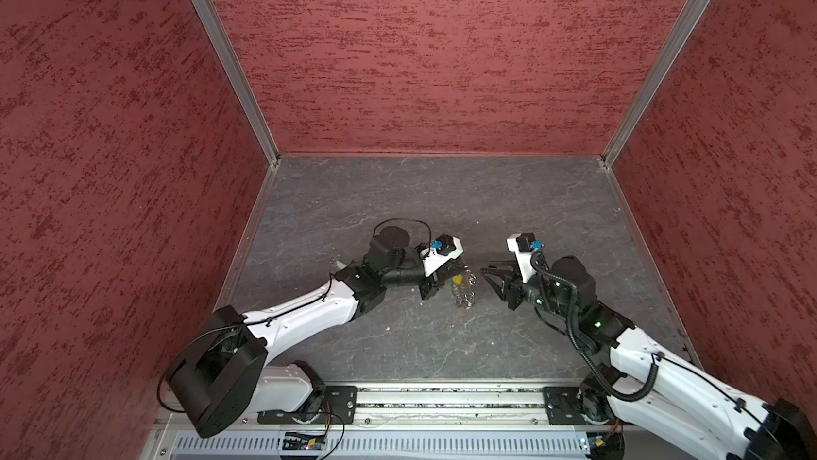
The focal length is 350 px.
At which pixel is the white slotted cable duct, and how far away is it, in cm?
(249, 446), 71.1 cm
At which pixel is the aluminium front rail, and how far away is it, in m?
(521, 407), 0.764 m
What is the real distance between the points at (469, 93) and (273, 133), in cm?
68.0
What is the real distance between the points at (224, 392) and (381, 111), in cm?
86.7
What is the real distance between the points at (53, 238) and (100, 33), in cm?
35.2
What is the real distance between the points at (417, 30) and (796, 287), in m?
0.958
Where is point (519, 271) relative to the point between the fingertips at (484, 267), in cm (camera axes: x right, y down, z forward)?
5.3, -1.1, -8.7
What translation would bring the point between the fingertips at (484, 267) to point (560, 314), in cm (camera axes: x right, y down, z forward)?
11.9, 5.8, -12.8
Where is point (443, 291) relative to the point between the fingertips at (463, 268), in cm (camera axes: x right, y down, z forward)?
-3.6, 9.5, 15.6
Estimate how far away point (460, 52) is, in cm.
96.8
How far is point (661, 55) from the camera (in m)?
0.964
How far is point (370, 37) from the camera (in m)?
0.935
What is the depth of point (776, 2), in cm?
68.7
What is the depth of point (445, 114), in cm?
113.2
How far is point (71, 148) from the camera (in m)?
0.558
